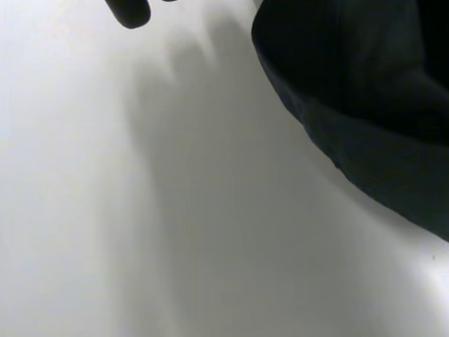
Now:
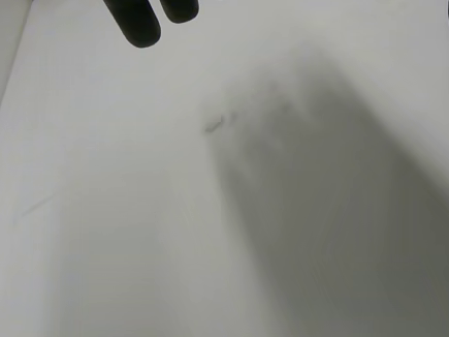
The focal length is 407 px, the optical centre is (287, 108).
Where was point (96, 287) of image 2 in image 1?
out of view
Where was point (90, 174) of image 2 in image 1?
out of view
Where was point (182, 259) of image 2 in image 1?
out of view
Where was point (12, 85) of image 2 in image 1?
out of view
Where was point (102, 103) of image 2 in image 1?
out of view
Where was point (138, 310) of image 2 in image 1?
out of view
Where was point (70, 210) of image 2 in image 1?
out of view
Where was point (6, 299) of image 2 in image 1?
out of view
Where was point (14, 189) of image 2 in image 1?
out of view
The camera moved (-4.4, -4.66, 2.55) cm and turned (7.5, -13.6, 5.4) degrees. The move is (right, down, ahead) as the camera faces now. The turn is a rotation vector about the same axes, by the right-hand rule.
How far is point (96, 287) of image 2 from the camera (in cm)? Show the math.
In image 1: out of view, so can't triangulate
Depth by eye ≈ 23.9 cm
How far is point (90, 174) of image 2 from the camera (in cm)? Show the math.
In image 1: out of view, so can't triangulate
Depth by eye ≈ 30.9 cm
